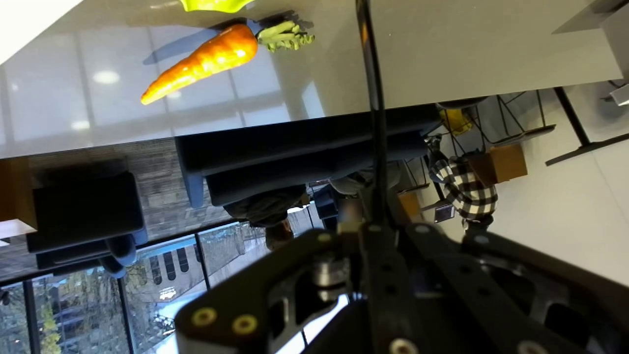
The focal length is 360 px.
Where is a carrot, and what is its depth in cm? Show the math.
Position in the image: (230, 49)
Edge pixels: (146, 90), (254, 36)
Size in the image = √((254 − 146)² + (90 − 36)²) = 121 px
True size ≈ 12.9 cm
Depth = focal length × true size ÷ size in the image = 360 × 12.9 ÷ 121 = 38.4 cm
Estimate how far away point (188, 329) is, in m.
0.080
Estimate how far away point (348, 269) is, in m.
0.123
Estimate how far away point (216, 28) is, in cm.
39.2
